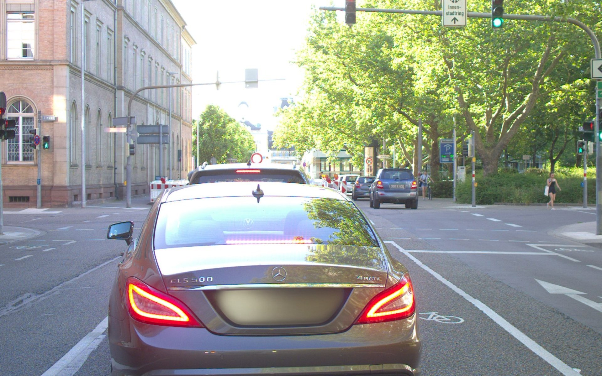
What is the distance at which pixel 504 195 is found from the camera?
50728 mm

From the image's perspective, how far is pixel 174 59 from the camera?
76567mm

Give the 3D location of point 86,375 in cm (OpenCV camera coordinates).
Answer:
(-162, 145, 819)

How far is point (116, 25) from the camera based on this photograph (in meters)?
54.1

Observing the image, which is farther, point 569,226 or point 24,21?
point 24,21

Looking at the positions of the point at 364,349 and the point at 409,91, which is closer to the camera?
the point at 364,349

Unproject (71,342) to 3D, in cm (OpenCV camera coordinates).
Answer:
(-205, 142, 964)

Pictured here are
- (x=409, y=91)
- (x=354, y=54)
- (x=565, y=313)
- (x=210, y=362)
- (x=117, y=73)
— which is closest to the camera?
(x=210, y=362)

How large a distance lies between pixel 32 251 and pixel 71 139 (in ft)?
78.5

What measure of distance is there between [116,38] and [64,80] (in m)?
10.1

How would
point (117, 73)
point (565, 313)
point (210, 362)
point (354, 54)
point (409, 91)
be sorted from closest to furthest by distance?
point (210, 362) → point (565, 313) → point (117, 73) → point (409, 91) → point (354, 54)

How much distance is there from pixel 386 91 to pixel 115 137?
65.6 feet

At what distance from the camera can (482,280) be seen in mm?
15424

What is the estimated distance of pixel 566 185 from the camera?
49.8m

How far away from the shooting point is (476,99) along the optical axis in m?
54.5

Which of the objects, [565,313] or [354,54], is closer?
[565,313]

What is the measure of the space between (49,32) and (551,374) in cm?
3890

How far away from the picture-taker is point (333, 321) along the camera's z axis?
5.73 meters

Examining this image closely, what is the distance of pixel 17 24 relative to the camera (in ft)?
146

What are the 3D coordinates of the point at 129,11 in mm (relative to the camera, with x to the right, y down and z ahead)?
(-8920, -9030, 56618)

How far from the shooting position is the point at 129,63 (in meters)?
56.7

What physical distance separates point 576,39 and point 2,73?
24013 mm

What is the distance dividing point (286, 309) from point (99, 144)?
4524 centimetres
